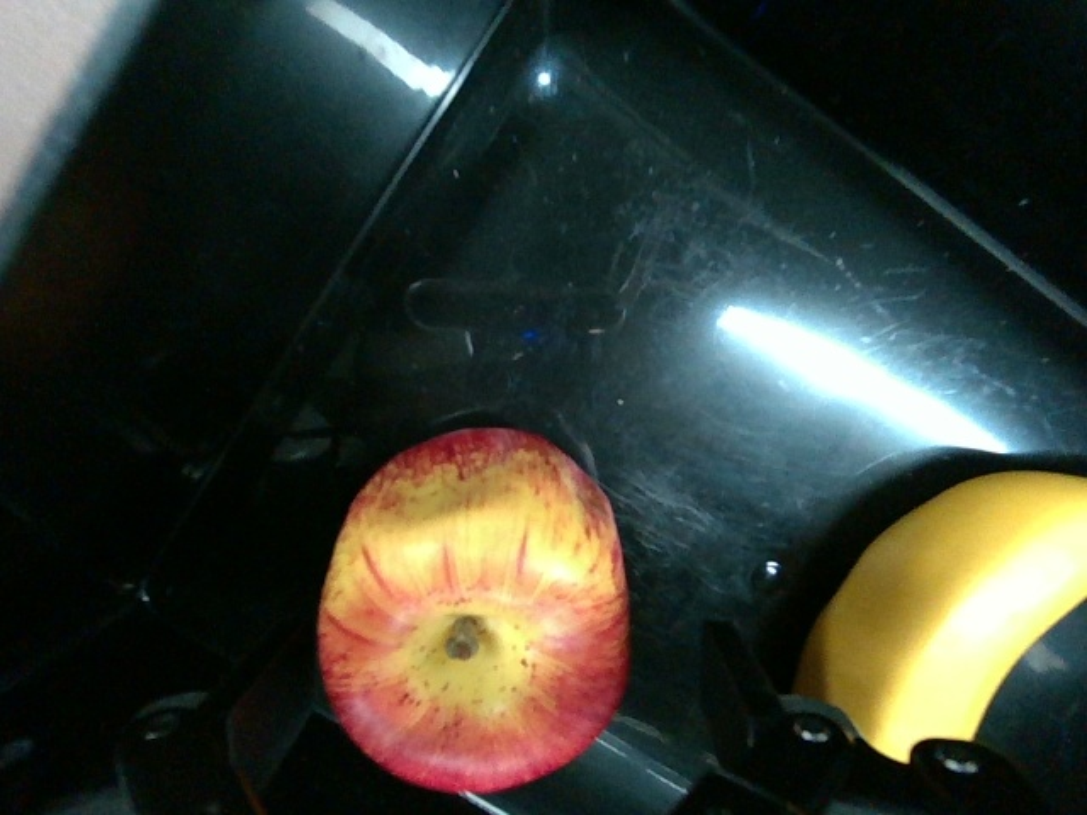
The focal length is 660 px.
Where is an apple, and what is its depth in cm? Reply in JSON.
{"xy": [473, 620], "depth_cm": 12.5}
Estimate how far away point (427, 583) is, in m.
0.116
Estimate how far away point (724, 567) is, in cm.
18.9
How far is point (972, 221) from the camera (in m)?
0.173
